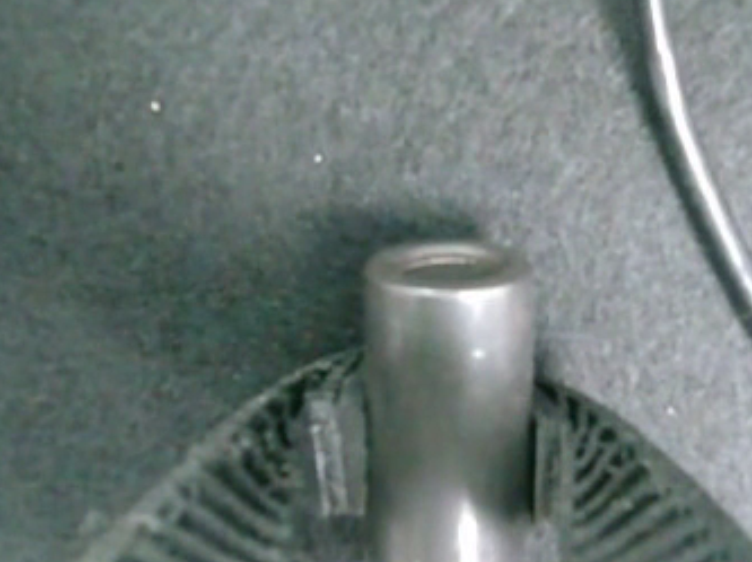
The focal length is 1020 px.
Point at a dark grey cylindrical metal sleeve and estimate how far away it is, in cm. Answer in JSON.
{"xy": [448, 414], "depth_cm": 10.9}
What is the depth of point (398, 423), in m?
0.111
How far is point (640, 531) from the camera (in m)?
0.096
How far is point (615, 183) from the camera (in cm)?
12.4
